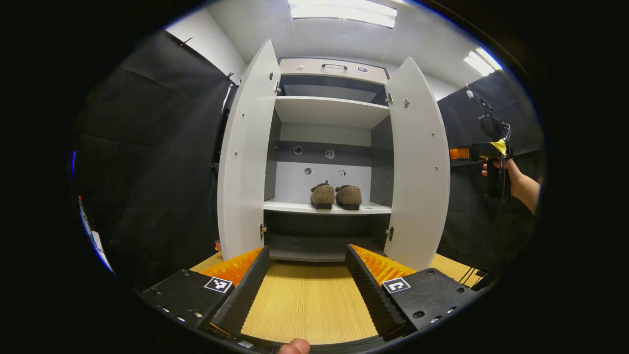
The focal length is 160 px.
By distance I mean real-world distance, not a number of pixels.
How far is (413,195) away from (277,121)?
0.68 meters

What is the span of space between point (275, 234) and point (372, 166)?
2.006 ft

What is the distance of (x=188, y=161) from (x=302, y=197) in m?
0.71

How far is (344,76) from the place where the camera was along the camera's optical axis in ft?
1.77

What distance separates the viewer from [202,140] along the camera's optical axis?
788 mm

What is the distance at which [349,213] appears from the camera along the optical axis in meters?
0.49

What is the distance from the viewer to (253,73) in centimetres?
28.1

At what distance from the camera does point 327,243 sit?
1.972 feet

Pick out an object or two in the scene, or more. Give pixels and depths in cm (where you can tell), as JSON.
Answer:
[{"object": "table", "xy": [307, 305]}, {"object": "shoe cabinet", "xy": [328, 112], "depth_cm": 65.0}]

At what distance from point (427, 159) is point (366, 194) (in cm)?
49.8

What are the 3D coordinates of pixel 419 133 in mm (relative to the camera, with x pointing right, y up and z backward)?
(303, 146, -355)

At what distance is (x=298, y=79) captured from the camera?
585 millimetres

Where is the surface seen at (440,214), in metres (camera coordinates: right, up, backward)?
(0.290, -0.092, -0.263)

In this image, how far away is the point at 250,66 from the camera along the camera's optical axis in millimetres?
264

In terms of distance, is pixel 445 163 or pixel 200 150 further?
pixel 200 150

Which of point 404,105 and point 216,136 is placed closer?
point 404,105

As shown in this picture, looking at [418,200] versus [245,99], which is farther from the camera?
[418,200]

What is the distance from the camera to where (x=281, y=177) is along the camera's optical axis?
0.81m
